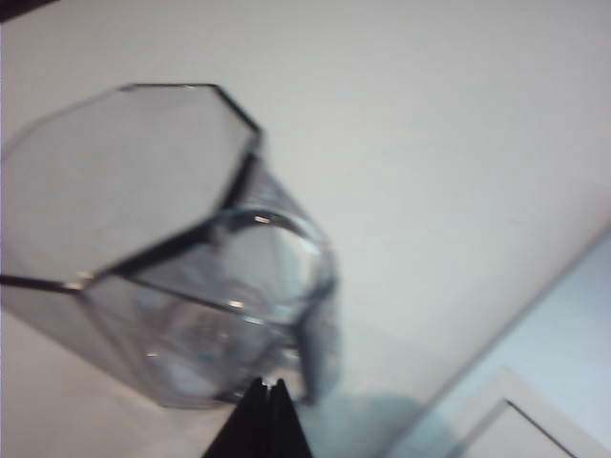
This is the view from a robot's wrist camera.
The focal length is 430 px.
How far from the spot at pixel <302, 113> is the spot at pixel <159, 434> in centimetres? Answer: About 21.1 centimetres apart.
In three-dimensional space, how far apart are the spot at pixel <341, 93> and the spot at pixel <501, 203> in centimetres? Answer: It comes to 14.1 centimetres.
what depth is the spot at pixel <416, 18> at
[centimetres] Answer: The depth is 36.1 centimetres.
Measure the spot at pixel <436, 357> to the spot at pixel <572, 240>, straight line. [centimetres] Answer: Roughly 8.7 centimetres.
